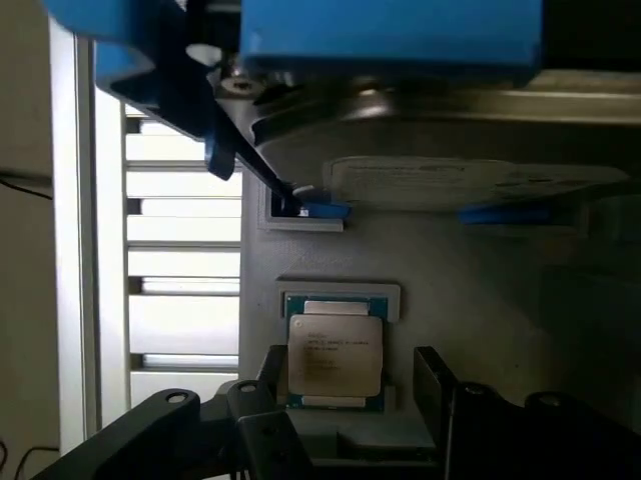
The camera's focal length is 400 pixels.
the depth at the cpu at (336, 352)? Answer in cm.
From the viewpoint of this photo, the cpu at (336, 352) is 17.5 cm away.
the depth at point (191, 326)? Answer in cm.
From the viewpoint of this photo, point (191, 326) is 19.9 cm away.
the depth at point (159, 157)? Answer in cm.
From the viewpoint of this photo, point (159, 157) is 19.4 cm away.
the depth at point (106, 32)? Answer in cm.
From the viewpoint of this photo, point (106, 32) is 2.9 cm away.
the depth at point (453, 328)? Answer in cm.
From the viewpoint of this photo, point (453, 328) is 18.8 cm away.
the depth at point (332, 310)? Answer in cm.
From the viewpoint of this photo, point (332, 310) is 17.6 cm away.
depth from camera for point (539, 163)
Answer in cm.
The estimated depth of point (539, 163) from the camera is 6.7 cm.
